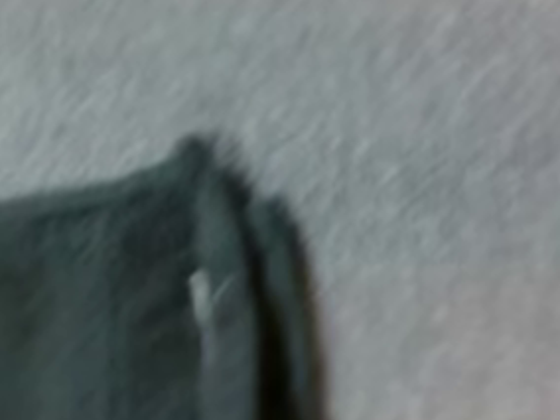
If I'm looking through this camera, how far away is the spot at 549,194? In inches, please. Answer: 11.4in, roughly.
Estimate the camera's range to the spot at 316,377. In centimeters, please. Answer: 31.8cm, roughly.
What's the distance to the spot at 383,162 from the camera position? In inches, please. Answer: Around 12.4in.
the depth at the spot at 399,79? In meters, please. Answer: That's 0.315m.
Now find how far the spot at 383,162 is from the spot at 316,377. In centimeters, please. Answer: I get 5.9cm.
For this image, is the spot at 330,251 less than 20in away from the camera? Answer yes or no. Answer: Yes
